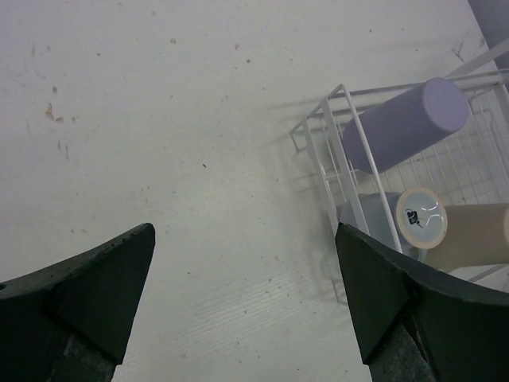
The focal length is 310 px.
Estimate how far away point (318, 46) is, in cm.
49.9
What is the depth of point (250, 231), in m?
0.406
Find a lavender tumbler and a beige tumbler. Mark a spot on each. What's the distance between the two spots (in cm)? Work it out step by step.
Lavender tumbler: at (430, 111), depth ≈ 30.7 cm
Beige tumbler: at (475, 240), depth ≈ 33.2 cm
Gap across the image ≈ 14.7 cm
Depth gap = 33.2 − 30.7 = 2.5 cm
Straight-line distance = √(gap across the image² + depth gap²) = √(14.7² + 2.5²) = 14.9 cm
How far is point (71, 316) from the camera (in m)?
0.086
